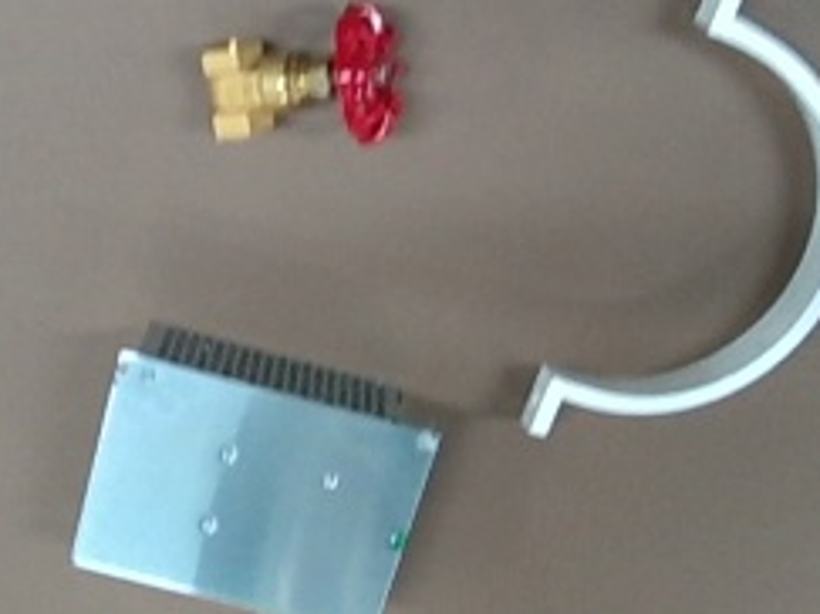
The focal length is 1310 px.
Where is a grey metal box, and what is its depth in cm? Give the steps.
Pixel: (258, 477)
Endpoints: (98, 439), (414, 522)
Size in pixels = √((414 − 98)² + (522 − 439)²) = 327 px
Actual size ≈ 13.1 cm
Distance from the camera = focal length × actual size ÷ size in pixels = 1310 × 13.1 ÷ 327 = 52.5 cm
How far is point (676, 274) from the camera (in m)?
0.535
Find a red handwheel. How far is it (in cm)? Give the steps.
Pixel: (366, 52)
Endpoints: (367, 1), (367, 143)
Size in pixels = 143 − 1 = 142 px
Actual size ≈ 5.1 cm
Distance from the camera = focal length × actual size ÷ size in pixels = 1310 × 5.1 ÷ 142 = 47.0 cm
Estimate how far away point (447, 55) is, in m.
0.509
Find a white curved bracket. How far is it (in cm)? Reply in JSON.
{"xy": [784, 325], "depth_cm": 51.7}
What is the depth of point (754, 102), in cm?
51.3
